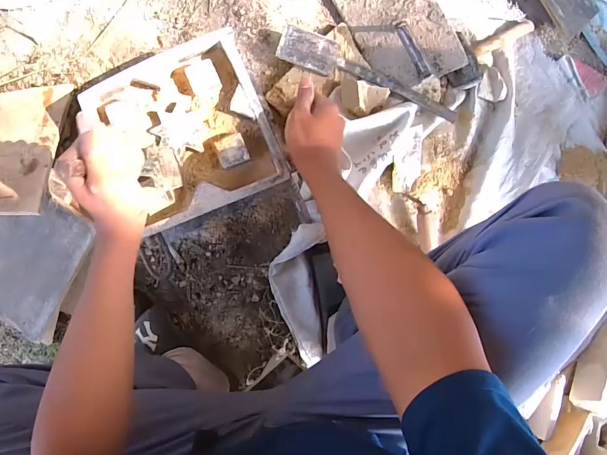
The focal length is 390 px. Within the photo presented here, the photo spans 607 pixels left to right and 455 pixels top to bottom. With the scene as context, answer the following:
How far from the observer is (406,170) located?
2.131 feet

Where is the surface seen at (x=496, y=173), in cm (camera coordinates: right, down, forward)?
(37.4, -10.5, 67.3)

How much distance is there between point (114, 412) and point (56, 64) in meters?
0.615

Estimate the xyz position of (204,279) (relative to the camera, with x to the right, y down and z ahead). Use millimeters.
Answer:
(-169, 89, 651)

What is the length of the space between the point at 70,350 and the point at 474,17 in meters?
0.848

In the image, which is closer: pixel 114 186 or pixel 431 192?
pixel 114 186

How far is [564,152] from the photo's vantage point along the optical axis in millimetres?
707

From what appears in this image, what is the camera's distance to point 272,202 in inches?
25.36

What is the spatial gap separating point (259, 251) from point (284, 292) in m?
0.081

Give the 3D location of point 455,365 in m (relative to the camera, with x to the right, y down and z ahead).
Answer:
(0.120, 0.099, 0.266)

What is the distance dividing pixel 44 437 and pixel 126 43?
2.041 ft

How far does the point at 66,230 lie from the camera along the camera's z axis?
537mm

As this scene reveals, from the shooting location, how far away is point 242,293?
658 millimetres

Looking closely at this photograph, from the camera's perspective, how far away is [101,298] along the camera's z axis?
0.305 metres

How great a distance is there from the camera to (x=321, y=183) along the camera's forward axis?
1.419 ft

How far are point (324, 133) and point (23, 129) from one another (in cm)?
48.6

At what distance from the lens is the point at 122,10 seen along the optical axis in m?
0.568

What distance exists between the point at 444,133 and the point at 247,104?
15.10 inches

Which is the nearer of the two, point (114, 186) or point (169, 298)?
point (114, 186)

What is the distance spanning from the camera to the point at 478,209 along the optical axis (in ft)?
2.204

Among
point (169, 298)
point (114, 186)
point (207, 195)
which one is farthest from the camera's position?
point (169, 298)

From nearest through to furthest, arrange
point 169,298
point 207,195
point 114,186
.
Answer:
point 114,186
point 207,195
point 169,298
